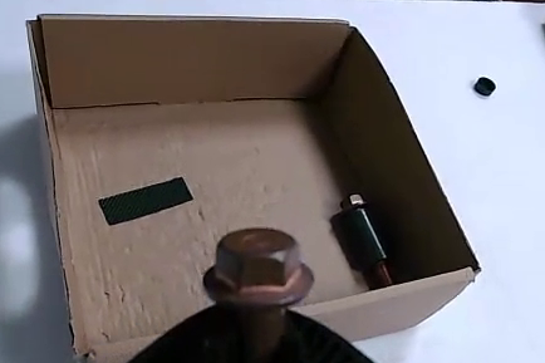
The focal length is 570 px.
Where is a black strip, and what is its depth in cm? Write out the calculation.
Position in the image: (145, 200)
Edge pixels: (104, 213), (188, 189)
Size in pixels = sqrt((188 - 104)^2 + (213 - 189)^2) = 87 px
Physical size: about 5.1 cm
Distance from the camera = focal length * physical size / size in pixels = 570 * 5.1 / 87 = 33.4 cm
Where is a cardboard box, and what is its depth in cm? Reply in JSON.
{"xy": [406, 202], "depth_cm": 34.6}
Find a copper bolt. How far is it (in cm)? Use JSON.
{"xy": [258, 270], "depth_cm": 10.1}
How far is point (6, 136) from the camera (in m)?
0.33
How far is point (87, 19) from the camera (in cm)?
30.0
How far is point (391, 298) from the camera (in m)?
0.27
